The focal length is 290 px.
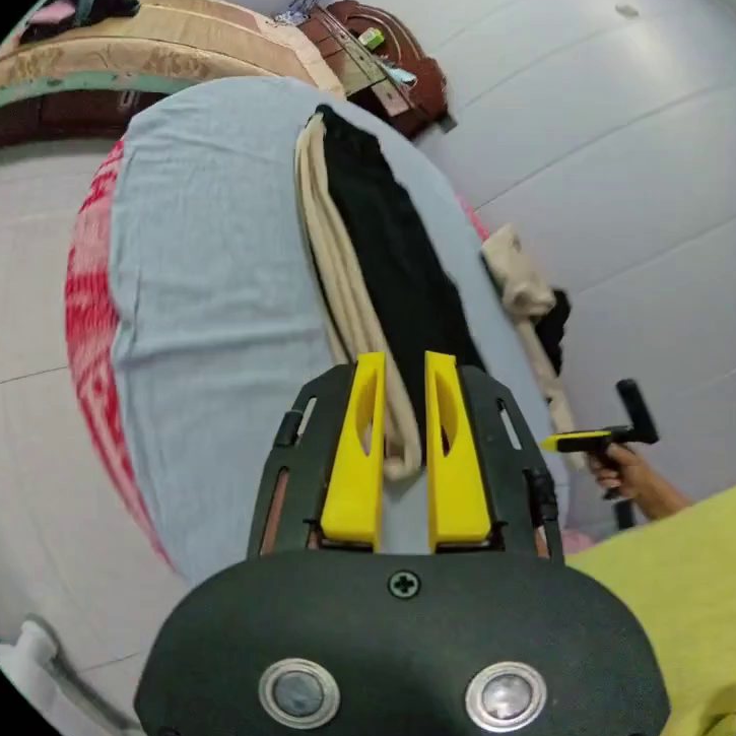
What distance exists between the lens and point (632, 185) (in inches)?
27.68

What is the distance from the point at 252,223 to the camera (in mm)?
302

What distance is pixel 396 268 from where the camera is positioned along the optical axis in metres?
0.444

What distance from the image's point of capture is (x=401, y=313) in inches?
16.21

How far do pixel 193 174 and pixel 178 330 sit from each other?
20.6 cm

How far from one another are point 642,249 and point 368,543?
143.4cm

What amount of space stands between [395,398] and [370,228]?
28.9 cm

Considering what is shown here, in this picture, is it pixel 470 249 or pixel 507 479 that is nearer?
pixel 507 479

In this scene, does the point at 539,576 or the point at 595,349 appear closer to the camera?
the point at 539,576

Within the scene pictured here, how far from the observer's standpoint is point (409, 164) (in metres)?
0.759

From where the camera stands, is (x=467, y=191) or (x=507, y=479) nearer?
(x=507, y=479)

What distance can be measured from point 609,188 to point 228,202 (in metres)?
1.402

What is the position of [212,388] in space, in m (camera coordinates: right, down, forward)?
(-0.130, 0.017, 0.222)

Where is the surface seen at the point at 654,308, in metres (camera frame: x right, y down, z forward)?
(1.193, -0.251, 0.793)

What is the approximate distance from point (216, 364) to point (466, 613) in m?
0.246

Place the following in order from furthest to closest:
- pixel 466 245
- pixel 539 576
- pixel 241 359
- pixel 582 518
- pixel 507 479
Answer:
pixel 582 518 → pixel 466 245 → pixel 241 359 → pixel 507 479 → pixel 539 576

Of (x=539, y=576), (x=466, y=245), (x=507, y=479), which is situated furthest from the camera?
(x=466, y=245)

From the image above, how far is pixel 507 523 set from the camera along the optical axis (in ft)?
0.194

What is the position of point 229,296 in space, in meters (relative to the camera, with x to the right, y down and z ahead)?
(-0.135, -0.067, 0.258)

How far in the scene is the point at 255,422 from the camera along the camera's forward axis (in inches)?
9.33

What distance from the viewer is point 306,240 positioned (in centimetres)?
35.4

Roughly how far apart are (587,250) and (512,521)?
137.0 cm

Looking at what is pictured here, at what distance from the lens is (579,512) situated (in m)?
1.162
